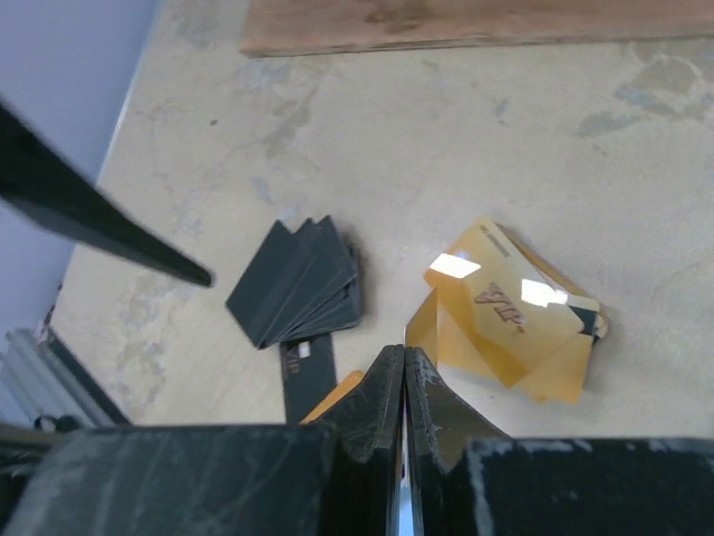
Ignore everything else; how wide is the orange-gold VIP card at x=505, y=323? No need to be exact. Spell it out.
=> Seventy-two millimetres.
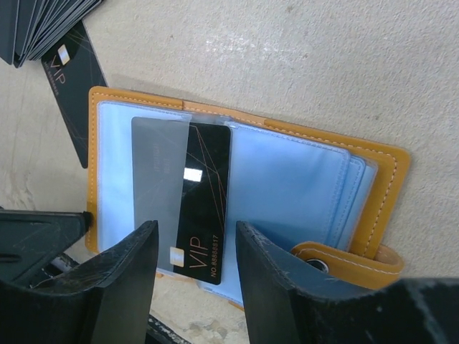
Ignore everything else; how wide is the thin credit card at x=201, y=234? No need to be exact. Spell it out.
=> Twenty-four millimetres.
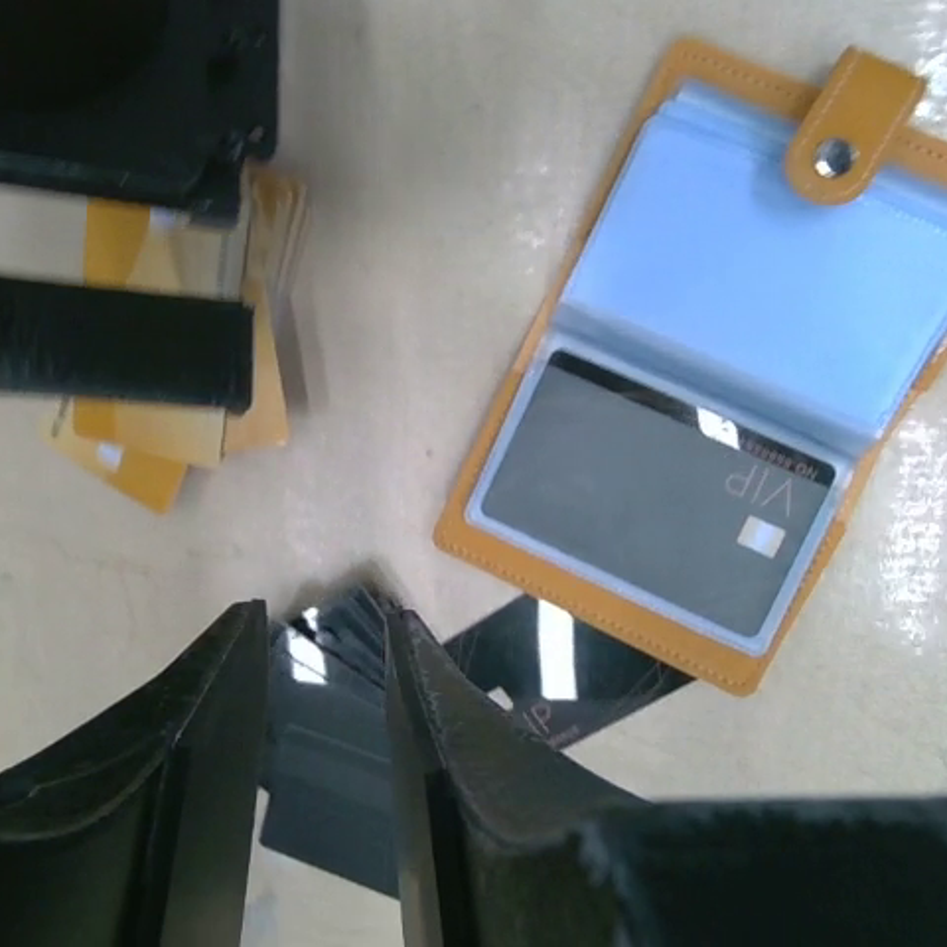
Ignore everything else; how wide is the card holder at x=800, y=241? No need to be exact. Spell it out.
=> Ninety-eight millimetres.
